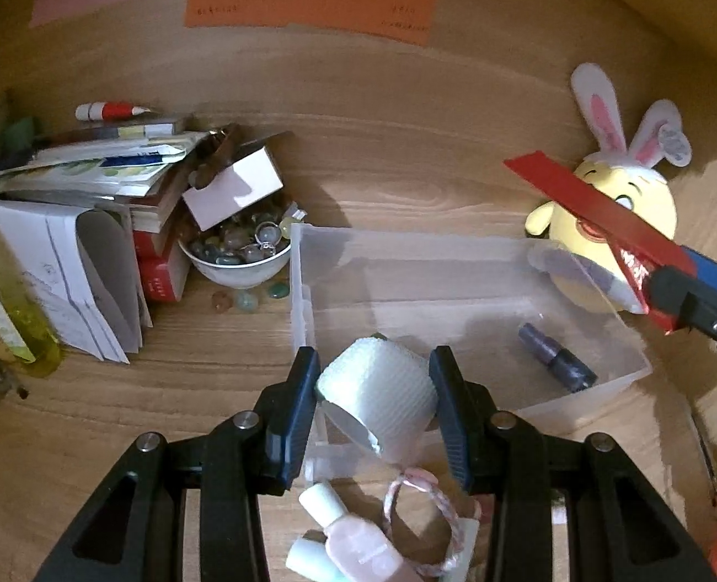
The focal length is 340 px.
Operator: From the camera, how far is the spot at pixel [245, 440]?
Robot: That's 2.9 inches.
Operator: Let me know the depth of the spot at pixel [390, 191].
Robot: It's about 13.2 inches away.
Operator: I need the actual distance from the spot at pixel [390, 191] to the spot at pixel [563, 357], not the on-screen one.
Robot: I get 9.1 inches.
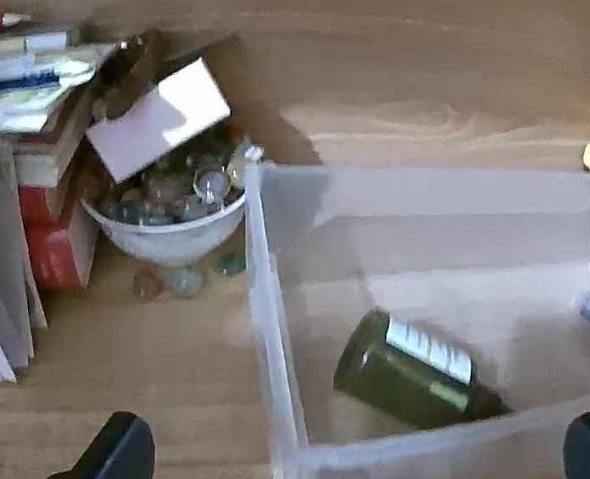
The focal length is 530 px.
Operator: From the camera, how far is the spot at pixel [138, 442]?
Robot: That's 3.8 inches.
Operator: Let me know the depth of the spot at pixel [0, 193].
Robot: It's about 8.6 inches away.
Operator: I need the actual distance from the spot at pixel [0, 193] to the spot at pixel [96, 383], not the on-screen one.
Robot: I get 4.2 inches.
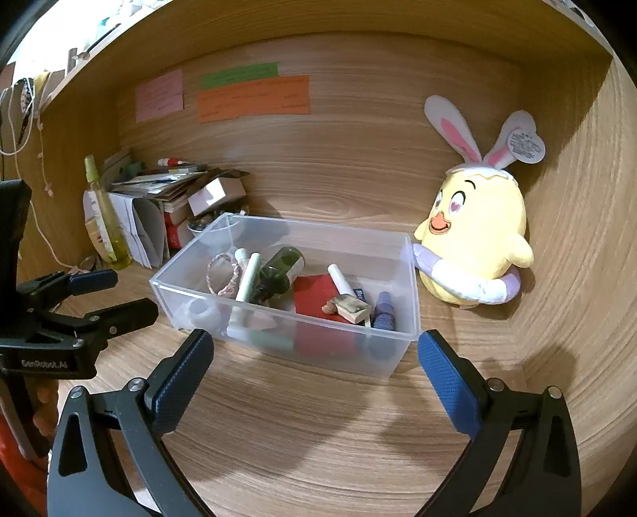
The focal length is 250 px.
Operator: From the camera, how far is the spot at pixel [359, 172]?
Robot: That's 13.9 inches.
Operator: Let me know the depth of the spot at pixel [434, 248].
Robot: It's about 10.1 inches away.
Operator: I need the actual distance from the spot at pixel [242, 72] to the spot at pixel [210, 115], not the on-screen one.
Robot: I get 3.7 inches.
